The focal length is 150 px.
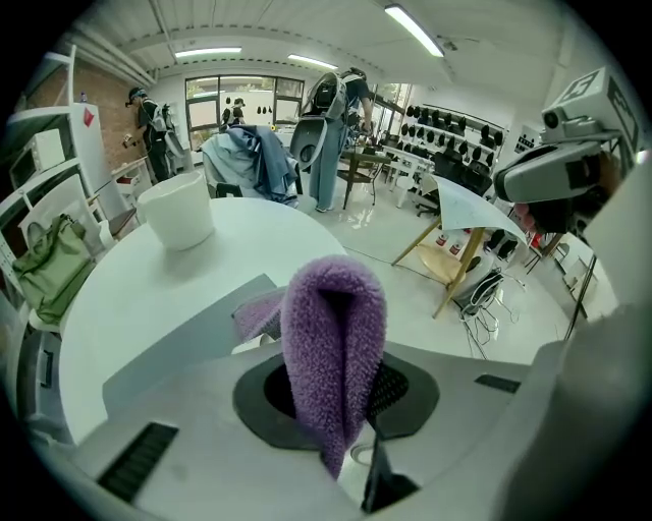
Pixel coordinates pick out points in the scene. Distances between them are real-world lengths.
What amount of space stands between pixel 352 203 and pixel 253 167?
1.50 m

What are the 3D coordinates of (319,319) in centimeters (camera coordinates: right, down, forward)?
(-0.4, 2.1, 5.3)

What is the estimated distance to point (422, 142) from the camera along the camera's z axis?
2470 mm

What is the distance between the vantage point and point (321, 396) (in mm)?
49

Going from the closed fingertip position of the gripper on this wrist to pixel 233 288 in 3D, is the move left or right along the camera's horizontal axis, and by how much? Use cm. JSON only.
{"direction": "left", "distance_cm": 11.2}

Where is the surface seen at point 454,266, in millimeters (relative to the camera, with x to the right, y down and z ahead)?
(828, 41, 858)

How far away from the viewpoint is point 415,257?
1.32m

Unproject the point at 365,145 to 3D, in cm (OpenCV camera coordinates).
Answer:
(37.7, -123.0, 139.8)

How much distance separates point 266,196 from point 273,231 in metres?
0.66

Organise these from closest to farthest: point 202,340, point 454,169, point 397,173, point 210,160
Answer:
1. point 202,340
2. point 210,160
3. point 454,169
4. point 397,173

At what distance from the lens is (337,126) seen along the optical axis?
113.2 centimetres

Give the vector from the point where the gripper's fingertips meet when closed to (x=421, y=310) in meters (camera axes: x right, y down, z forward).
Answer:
(0.613, 0.294, 0.820)

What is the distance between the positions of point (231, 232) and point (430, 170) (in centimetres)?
298.2

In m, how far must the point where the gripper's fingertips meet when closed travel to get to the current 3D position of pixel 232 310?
0.10

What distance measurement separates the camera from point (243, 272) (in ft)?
0.55

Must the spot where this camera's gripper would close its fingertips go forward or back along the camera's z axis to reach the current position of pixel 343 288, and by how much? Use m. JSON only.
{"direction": "back", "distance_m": 0.056}

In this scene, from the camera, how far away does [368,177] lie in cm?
180.6

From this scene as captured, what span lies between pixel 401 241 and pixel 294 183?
1.17 metres

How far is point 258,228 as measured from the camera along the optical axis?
9.02 inches

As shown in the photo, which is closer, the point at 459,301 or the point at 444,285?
the point at 459,301

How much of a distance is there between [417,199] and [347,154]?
184.9cm

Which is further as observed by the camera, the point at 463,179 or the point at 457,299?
the point at 463,179

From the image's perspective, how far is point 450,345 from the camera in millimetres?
757

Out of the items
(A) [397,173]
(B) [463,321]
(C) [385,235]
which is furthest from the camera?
(A) [397,173]

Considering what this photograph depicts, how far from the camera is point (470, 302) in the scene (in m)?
0.80

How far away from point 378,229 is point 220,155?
1477 millimetres
